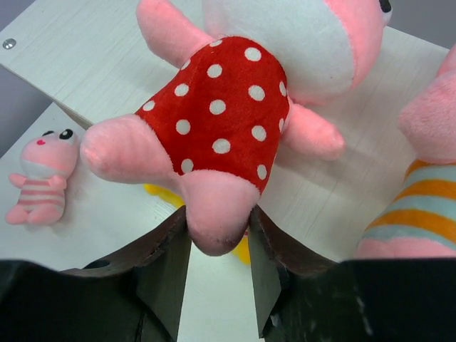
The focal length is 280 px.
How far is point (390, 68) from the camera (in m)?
0.202
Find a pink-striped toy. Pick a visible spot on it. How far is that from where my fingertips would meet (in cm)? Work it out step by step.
Where the fingertips would meet: at (219, 209), depth ≈ 14.9 cm
Pink-striped toy: at (50, 156), depth ≈ 50.9 cm
Forward = object depth − fingertip depth = 50.9 − 14.9 = 36.0 cm
Right of the fingertips ≈ -32.2 cm
Down from the fingertips ≈ -4.9 cm
Total distance = √(forward² + right² + down²) = √(36.0² + (-32.2)² + (-4.9)²) = 48.5 cm
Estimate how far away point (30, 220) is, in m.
0.490
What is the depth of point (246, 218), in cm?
12.4
